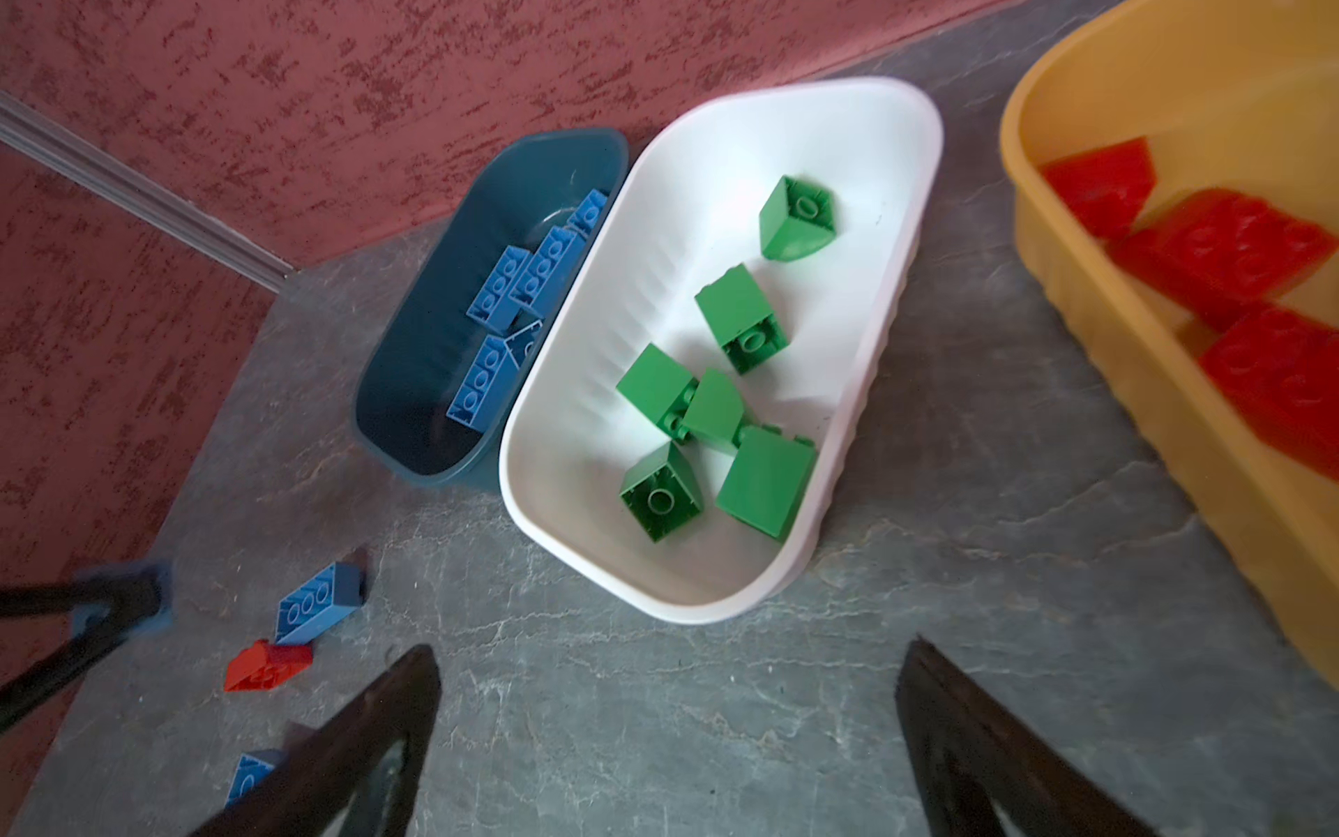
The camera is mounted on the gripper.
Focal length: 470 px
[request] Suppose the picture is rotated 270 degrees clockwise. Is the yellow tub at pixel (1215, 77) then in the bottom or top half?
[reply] Top.
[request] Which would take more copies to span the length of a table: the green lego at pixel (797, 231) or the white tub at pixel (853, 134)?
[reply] The green lego.
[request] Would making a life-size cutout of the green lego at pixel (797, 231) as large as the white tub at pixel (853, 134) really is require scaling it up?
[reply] Yes.
